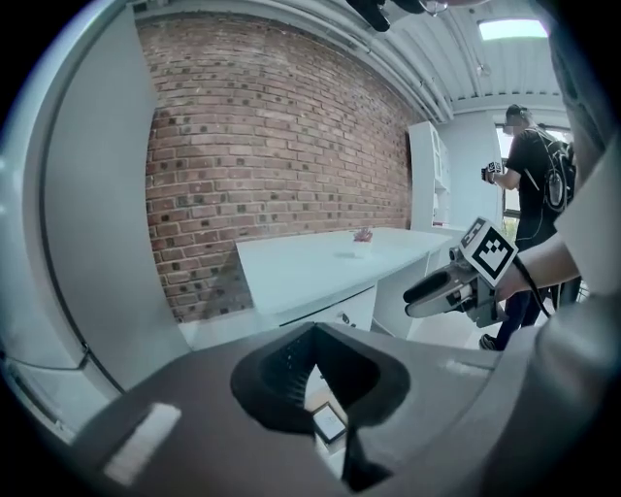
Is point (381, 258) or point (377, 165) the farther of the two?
point (377, 165)

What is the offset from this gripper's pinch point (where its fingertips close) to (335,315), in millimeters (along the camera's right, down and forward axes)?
(46, 103, 218)

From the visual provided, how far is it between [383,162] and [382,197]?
0.33 m

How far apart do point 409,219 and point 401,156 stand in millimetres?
725

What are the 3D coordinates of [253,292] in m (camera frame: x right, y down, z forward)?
(-0.100, 0.072, 0.233)

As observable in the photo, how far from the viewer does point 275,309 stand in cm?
19.4

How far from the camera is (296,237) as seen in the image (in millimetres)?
792

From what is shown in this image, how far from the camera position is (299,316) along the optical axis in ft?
0.92

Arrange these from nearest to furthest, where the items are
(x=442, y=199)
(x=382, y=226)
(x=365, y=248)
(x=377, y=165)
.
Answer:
1. (x=365, y=248)
2. (x=377, y=165)
3. (x=382, y=226)
4. (x=442, y=199)

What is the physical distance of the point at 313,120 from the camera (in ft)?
2.39

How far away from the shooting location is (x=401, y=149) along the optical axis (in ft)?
4.06

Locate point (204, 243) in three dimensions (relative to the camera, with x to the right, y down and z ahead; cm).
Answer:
(-50.9, -3.4, 59.6)

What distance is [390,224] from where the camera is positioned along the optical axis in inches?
52.18

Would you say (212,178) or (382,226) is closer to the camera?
(212,178)

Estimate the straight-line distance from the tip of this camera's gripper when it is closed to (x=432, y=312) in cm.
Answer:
19.6

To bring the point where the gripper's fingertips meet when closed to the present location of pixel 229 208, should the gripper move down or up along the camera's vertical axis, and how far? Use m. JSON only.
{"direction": "up", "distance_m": 0.254}

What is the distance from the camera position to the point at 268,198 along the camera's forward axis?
28.09 inches

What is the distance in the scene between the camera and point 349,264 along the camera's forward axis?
359 mm

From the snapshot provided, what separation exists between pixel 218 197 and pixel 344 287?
0.67 m

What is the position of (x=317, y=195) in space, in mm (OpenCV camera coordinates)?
(32, -335, 859)

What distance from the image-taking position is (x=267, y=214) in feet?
2.39

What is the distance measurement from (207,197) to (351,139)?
3.329ft

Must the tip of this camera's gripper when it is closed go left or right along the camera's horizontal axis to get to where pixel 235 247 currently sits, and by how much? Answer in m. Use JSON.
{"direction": "left", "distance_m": 0.392}

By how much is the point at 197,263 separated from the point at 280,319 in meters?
0.59

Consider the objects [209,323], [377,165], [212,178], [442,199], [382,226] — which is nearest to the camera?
[212,178]

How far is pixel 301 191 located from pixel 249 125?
17.73 inches

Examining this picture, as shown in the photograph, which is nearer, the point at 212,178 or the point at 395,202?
the point at 212,178
